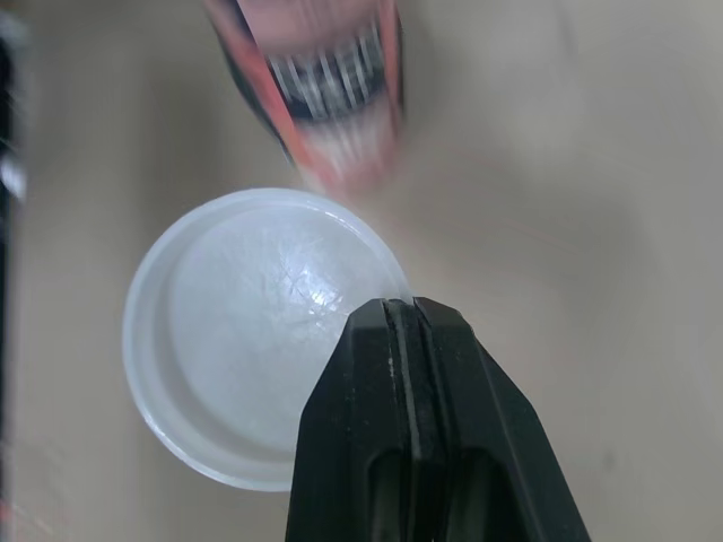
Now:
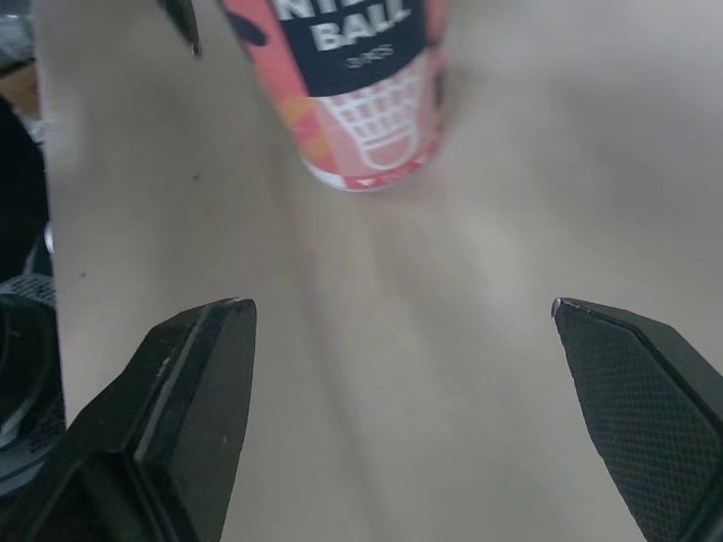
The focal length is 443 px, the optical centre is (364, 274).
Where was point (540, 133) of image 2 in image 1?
[405, 183]
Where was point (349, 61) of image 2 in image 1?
moved
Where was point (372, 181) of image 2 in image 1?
moved
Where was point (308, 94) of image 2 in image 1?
moved
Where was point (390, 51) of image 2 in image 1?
moved
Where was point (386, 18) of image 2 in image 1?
moved
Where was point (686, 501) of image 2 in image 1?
on the gripper
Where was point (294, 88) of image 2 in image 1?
moved
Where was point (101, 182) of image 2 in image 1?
[53, 148]
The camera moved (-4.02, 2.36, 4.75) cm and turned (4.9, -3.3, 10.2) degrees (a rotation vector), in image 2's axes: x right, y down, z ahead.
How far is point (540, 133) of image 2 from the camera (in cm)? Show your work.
In image 1: (405, 183)
Lens distortion: small
Without the rotation = (405, 183) rotated by (-4.9, 3.3, -10.2) degrees = (417, 213)
Shift in x = 417 - 540 = -123 px
Pixels from centre = 417 - 364 = 53 px
Depth = (focal length × move right - pixels from centre × move ahead) / shift = (443 × (-4.02) - 53 × 4.75) / (-123) = (-1780.86 - 251.75) / (-123) = -2032.61 / (-123) = 16.5 cm
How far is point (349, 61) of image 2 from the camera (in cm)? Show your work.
In image 1: it moved, so can't triangulate
Estimated depth ≈ 11.8 cm
